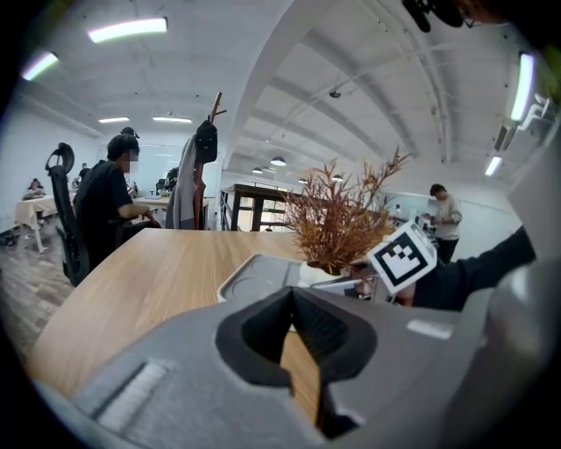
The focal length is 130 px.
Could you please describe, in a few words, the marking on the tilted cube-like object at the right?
Black-and-white square marker pattern
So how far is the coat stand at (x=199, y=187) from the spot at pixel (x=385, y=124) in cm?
485.7
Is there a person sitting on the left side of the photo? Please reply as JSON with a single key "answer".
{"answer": "yes"}
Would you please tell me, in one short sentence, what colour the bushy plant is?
The bushy plant is reddish-brown.
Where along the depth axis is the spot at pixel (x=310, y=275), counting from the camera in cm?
24.3
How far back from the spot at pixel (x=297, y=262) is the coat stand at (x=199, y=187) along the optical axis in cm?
42.0
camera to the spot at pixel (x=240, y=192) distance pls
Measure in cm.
77.0
